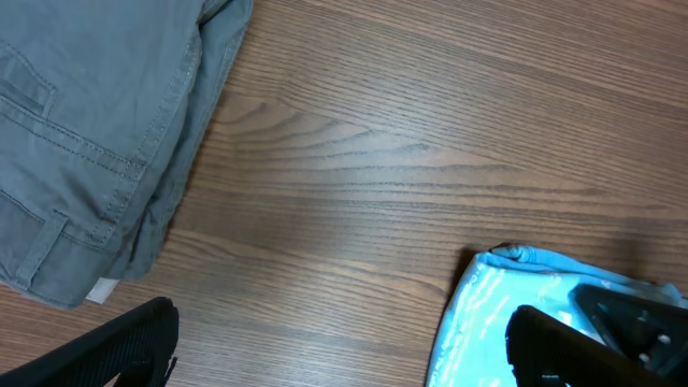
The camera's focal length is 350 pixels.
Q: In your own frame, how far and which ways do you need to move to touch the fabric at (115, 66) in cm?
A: Move 13 centimeters to the left, 5 centimeters up and 14 centimeters forward.
